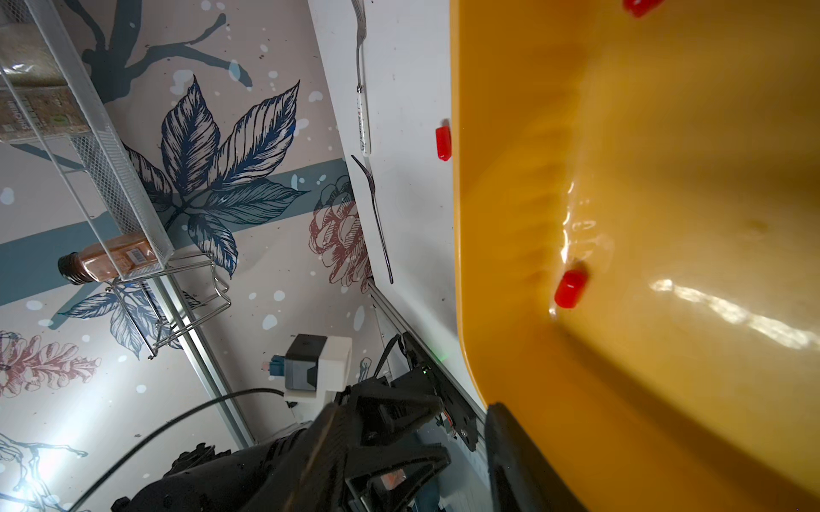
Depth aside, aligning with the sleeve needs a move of 9 centimeters right and 0 centimeters up.
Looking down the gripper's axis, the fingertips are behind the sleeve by 7 centimeters.
